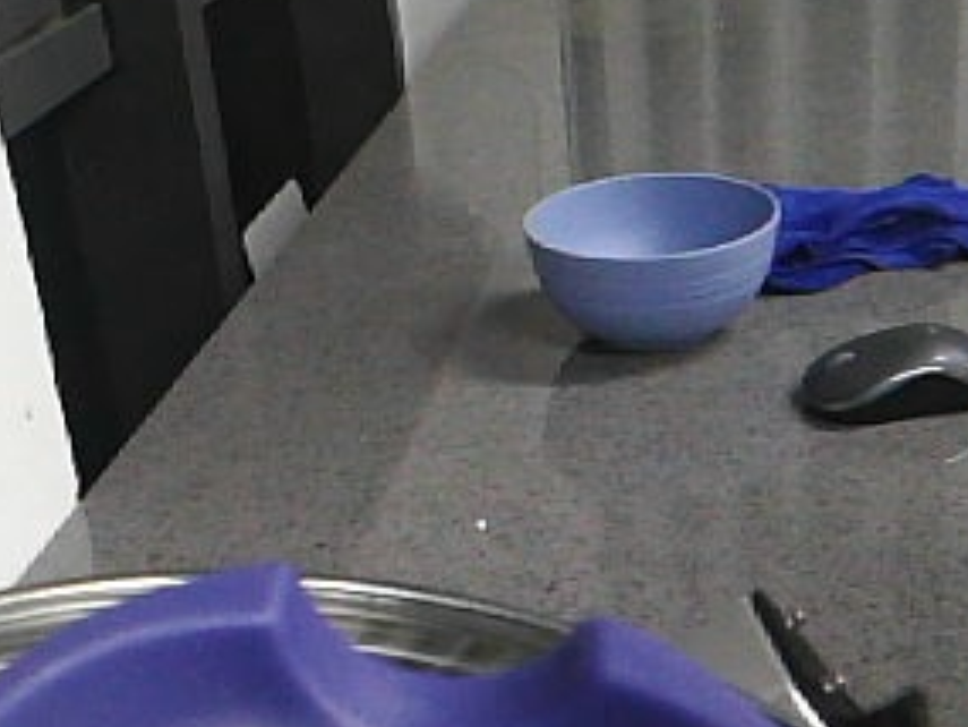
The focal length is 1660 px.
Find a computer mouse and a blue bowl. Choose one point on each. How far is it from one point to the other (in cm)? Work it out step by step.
Computer mouse: pixel (925, 368), depth ≈ 82.8 cm
Blue bowl: pixel (653, 259), depth ≈ 88.4 cm
Gap across the image ≈ 13.9 cm
Depth gap = 88.4 − 82.8 = 5.6 cm
Straight-line distance = √(gap across the image² + depth gap²) = √(13.9² + 5.6²) = 15.0 cm
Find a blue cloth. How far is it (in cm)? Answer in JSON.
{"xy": [925, 222], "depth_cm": 102.3}
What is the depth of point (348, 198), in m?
1.28
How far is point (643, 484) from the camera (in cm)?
80.7
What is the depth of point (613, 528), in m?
0.77
